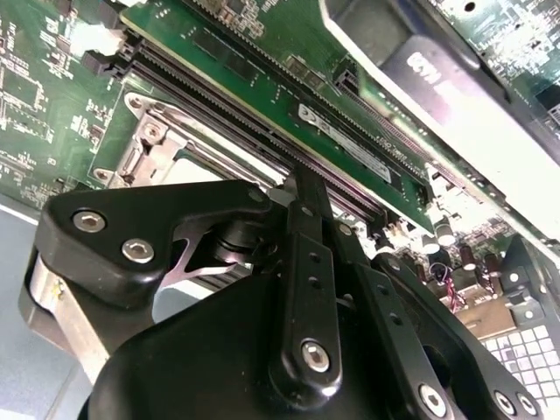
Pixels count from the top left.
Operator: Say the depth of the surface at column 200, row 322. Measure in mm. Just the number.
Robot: 66
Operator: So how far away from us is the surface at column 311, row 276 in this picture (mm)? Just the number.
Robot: 83
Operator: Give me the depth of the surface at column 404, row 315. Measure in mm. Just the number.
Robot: 84
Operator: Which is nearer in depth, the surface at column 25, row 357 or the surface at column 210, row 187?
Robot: surface at column 210, row 187
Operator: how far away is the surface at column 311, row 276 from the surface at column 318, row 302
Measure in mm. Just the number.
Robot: 8
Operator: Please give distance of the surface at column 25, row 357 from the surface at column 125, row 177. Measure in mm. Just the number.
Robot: 108
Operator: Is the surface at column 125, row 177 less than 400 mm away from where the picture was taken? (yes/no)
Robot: yes
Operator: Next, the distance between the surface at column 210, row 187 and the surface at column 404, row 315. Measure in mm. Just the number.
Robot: 64
